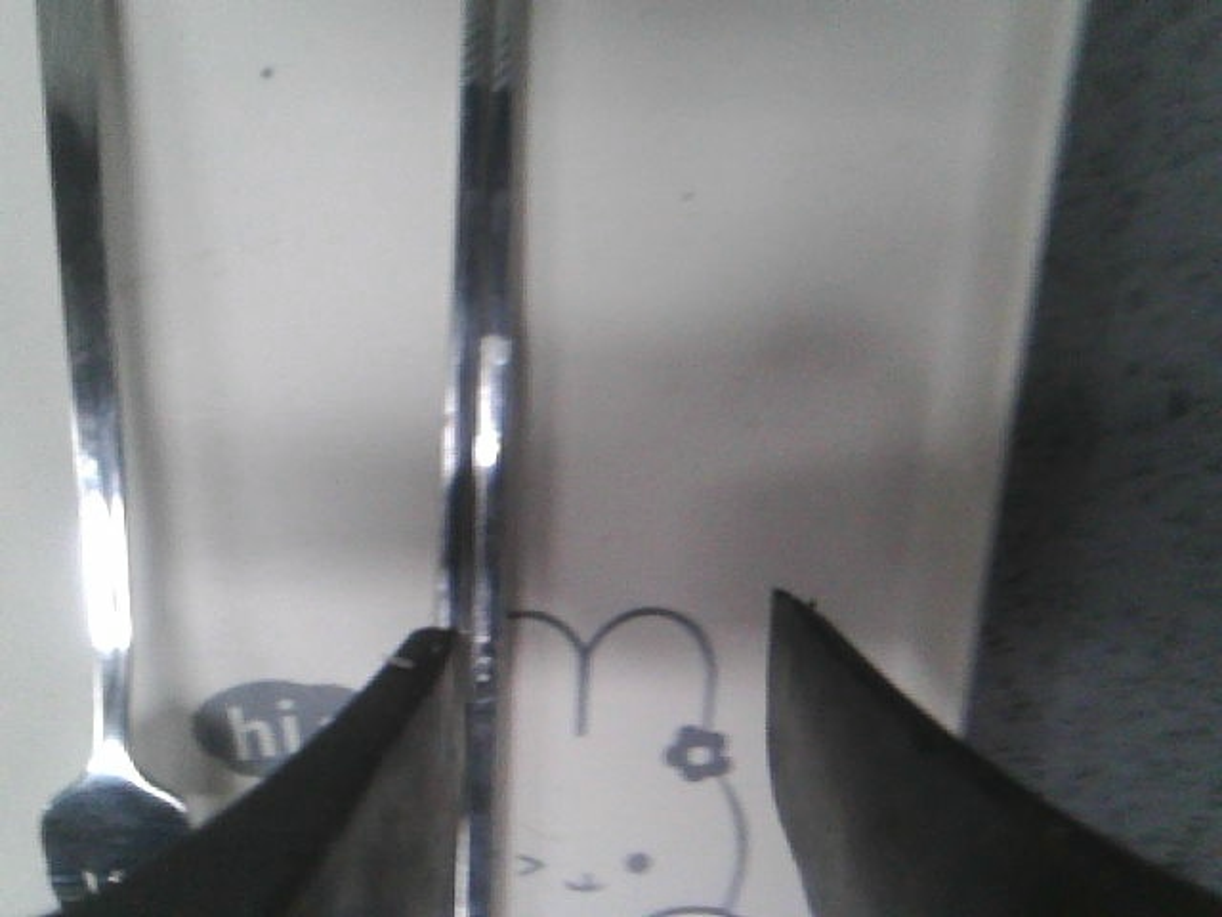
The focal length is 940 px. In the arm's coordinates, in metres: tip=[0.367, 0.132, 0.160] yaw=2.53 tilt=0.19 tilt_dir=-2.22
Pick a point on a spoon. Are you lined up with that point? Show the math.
Spoon: at (111, 820)
Where the gripper would land: (624, 581)
Gap right in the image ≈ -0.081 m
Gap up in the image ≈ -0.030 m
Image right, in the arm's axes = (cos(yaw), sin(yaw)) = (cos(2.53), sin(2.53)) = (-0.819, 0.574)
Image up, in the arm's axes = (-sin(yaw), cos(yaw)) = (-0.574, -0.819)
Move = gap right × image right + gap up × image up = -0.081 × (-0.819, 0.574) + (-0.030) × (-0.574, -0.819) = (0.084, -0.022) m
New position = tip + move = (0.367, 0.132) + (0.084, -0.022) = (0.451, 0.110) m
Distance to move = √(0.084² + (-0.022)²) = 0.087 m
Lined up (within 0.02 m)? 0.087 ≥ 0.02, so no
